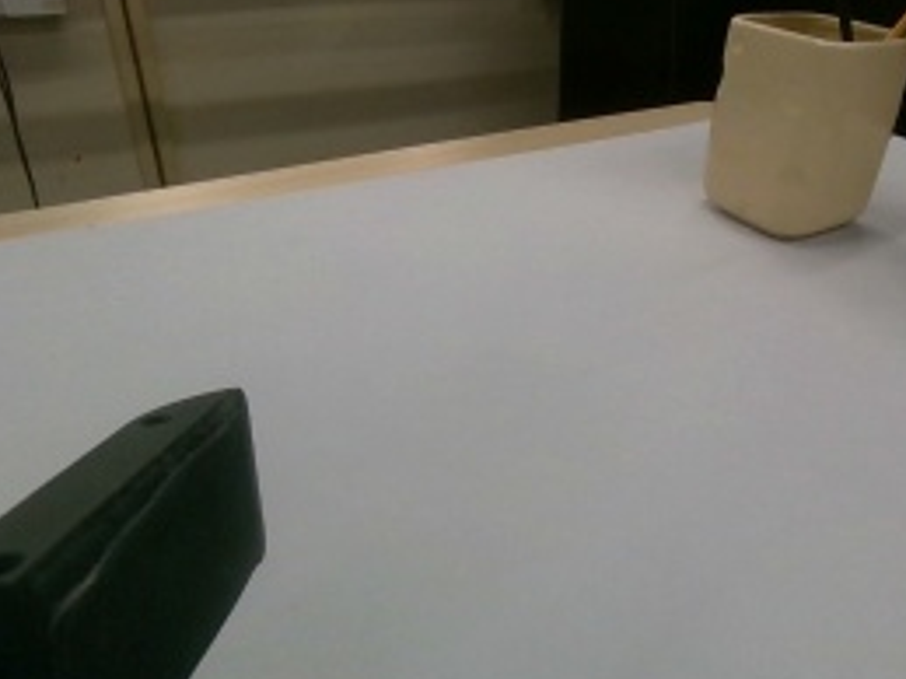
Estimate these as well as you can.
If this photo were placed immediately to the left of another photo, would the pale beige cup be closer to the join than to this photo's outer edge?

yes

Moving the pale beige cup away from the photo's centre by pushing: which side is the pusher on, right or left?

left

